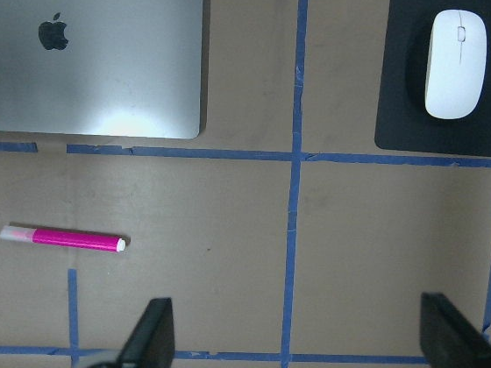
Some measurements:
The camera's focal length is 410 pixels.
Give your best guess for how wide the mouse is. I need it in inches. Number only.
=> 2.4
How far does the camera sit from the mouse? I need it in inches. Number only.
=> 16.2
Before I go further, how long is the mouse? I need it in inches. Number only.
=> 4.3
